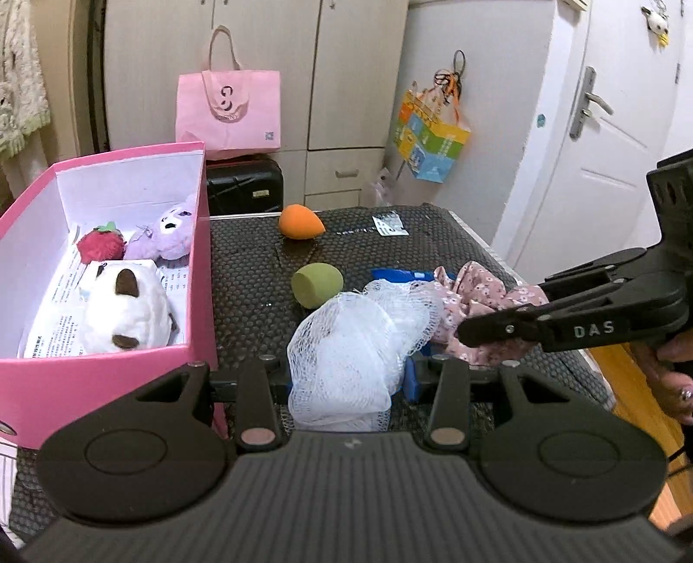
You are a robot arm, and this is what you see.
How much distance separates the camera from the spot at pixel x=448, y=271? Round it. 0.36 m.
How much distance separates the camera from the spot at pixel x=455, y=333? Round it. 0.20 m.
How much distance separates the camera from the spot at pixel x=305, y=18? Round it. 0.82 m.
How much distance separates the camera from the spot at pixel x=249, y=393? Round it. 0.08 m.
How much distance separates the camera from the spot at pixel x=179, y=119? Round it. 0.76 m.
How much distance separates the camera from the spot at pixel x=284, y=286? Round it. 0.31 m.
